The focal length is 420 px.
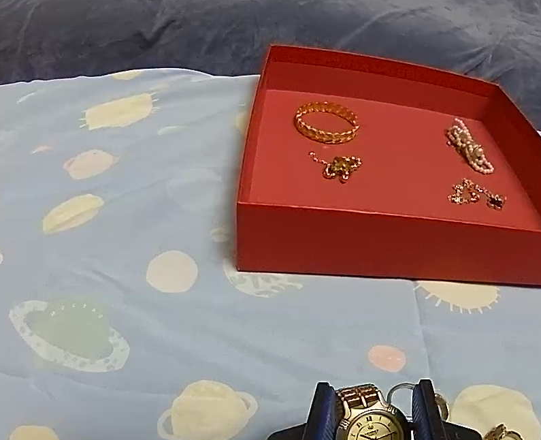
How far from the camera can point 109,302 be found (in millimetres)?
215

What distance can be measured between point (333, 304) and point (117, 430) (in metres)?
0.131

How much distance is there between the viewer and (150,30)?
782mm

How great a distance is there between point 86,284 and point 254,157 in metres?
0.150

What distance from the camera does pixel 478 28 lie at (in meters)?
0.818

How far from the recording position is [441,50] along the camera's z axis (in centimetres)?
78.0

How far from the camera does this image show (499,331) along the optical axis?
217mm

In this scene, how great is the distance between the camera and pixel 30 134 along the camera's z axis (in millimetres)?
335

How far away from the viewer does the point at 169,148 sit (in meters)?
0.322

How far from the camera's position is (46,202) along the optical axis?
0.270 metres

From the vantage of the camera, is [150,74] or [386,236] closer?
[386,236]

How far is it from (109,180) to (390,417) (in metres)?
0.253

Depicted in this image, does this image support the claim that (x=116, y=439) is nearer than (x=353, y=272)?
Yes

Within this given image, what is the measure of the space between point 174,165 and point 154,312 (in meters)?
0.127

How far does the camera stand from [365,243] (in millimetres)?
221

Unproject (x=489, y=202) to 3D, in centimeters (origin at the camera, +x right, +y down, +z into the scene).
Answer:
(17.2, -1.8, 30.3)

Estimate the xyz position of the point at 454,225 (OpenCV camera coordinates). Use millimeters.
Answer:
(96, 1, 208)

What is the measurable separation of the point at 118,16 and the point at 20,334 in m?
0.769

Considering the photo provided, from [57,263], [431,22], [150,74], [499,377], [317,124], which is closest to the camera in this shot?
[499,377]

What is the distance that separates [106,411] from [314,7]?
0.798m

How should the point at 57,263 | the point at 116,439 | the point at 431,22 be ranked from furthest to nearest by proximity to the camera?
the point at 431,22
the point at 57,263
the point at 116,439

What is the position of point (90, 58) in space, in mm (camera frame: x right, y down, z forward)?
(-399, -349, 799)

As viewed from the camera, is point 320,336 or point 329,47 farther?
point 329,47
